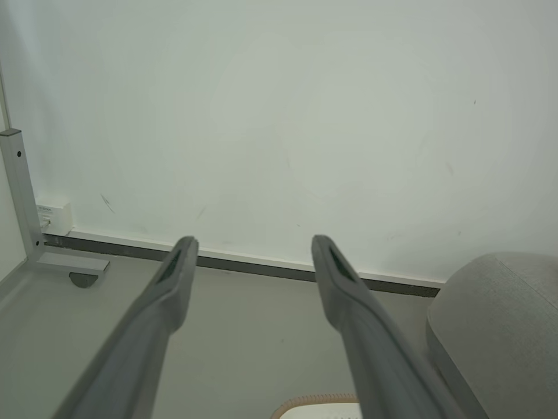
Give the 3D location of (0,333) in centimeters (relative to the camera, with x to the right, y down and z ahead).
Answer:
(-59.0, 26.3, 50.9)

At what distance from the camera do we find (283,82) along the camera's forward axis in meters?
0.659

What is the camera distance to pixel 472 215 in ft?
2.857

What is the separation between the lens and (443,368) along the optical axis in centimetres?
67.2

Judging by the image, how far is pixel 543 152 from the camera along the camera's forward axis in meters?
0.802

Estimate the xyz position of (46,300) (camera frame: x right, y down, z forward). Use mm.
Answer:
(-561, 220, 608)

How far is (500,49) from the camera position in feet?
2.218

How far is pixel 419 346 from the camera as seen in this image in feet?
2.507

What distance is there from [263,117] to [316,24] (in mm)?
218

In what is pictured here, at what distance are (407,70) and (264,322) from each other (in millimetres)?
694

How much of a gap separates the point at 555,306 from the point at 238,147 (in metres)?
0.688

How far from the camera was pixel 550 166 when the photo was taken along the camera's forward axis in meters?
0.821

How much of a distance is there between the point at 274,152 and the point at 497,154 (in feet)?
1.918

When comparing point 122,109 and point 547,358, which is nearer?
point 547,358

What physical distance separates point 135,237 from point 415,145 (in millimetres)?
802

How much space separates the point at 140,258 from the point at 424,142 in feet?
2.756

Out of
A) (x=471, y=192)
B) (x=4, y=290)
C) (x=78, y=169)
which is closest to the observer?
(x=4, y=290)

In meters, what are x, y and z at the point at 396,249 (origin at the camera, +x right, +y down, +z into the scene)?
(0.357, 0.123, 0.901)

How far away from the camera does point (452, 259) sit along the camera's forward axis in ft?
3.095

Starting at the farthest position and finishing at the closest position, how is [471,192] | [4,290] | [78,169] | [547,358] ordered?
[471,192]
[78,169]
[4,290]
[547,358]

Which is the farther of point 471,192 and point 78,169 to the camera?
point 471,192

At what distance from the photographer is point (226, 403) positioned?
525mm

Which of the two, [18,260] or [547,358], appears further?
[18,260]
